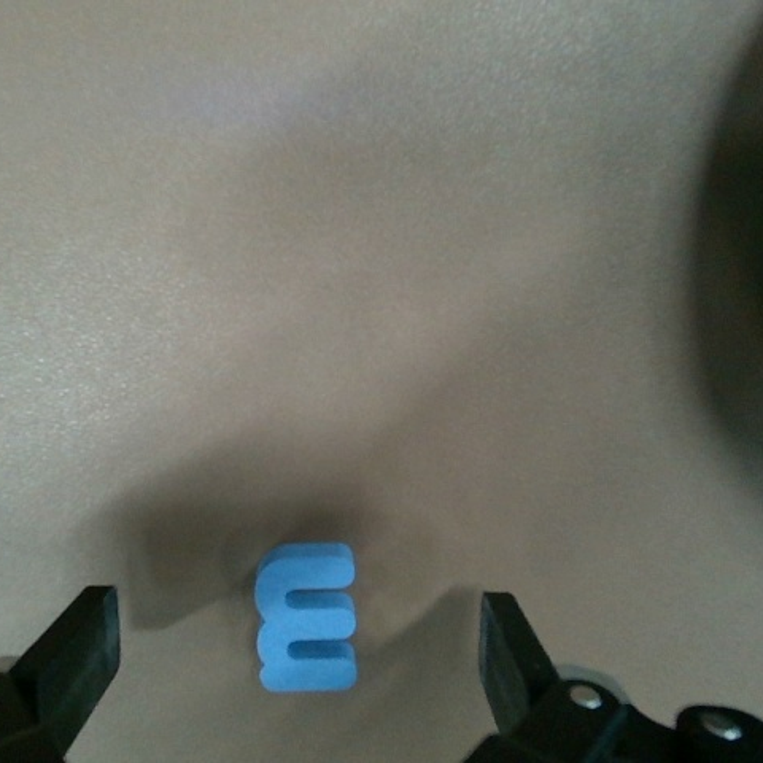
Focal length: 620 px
Input: Is the blue letter at (305, 617) small enough across to fit a 0.054 m opening?
Output: yes
Input: how long the blue letter at (305, 617) in real life
Use m.
Output: 0.038 m
